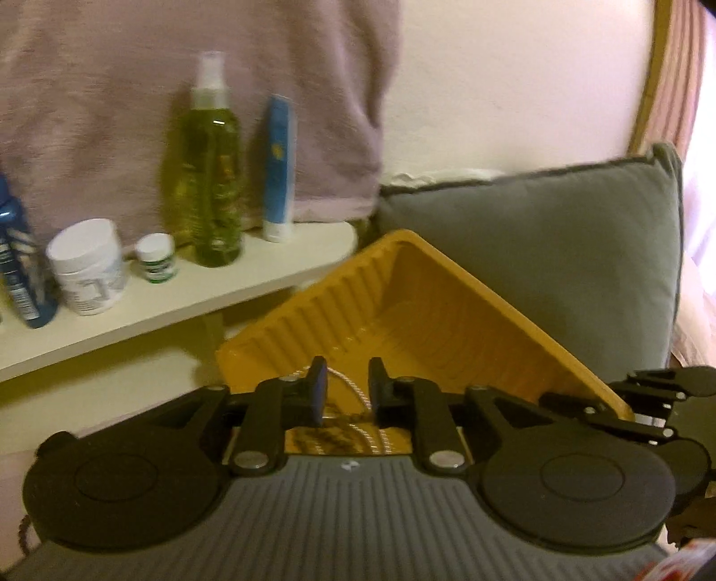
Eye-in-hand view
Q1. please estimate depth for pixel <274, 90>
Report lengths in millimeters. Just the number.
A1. 251

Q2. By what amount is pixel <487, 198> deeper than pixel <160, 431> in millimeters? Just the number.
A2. 254

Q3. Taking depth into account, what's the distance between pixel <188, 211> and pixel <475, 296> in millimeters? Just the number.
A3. 240

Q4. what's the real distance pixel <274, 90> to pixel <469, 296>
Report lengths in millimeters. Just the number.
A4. 242

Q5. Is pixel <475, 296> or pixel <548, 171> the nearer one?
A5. pixel <475, 296>

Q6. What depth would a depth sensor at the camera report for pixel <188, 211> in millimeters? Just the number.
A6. 246

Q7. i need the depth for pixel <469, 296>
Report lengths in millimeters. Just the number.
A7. 259

